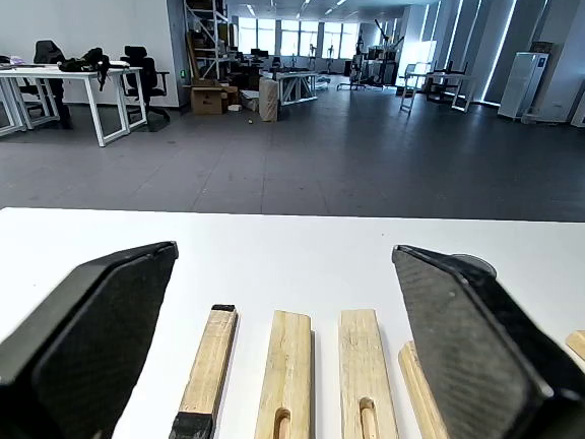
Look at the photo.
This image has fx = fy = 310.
A straight line from the surface at column 508, row 244 to the narrow black-tipped crossbar at column 203, row 385 would be 0.464 metres long.
A straight line from the surface at column 253, row 420 to the surface at column 236, row 301 would be 0.126 metres long.
A straight line from the surface at column 455, row 269 to the surface at column 349, row 339 would be 0.212 metres long.
A straight line from the surface at column 258, row 267 to the surface at column 47, row 222 would be 0.320 metres long.
Relative to the camera, the narrow black-tipped crossbar at column 203, row 385 sits at a depth of 0.223 metres.
